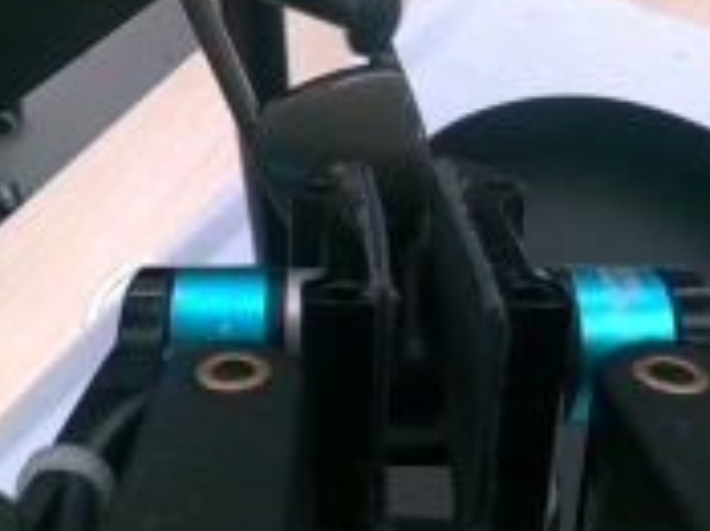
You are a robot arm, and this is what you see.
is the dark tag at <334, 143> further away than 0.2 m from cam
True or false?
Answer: False.
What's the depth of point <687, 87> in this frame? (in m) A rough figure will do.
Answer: 0.35
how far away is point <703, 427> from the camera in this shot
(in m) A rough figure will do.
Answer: 0.07
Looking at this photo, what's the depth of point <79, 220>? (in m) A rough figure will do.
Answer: 0.34
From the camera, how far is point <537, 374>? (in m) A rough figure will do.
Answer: 0.08
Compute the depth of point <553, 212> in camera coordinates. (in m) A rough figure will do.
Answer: 0.31
